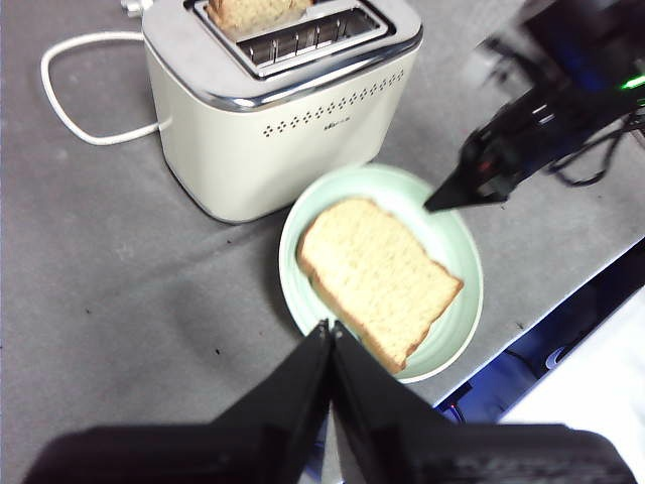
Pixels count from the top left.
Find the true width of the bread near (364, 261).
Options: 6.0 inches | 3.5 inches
6.0 inches
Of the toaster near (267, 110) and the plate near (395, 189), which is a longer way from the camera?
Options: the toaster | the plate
the plate
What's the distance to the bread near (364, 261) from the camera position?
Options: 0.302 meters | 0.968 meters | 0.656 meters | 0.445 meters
0.445 meters
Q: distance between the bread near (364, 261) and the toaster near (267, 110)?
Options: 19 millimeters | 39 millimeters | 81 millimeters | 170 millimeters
170 millimeters
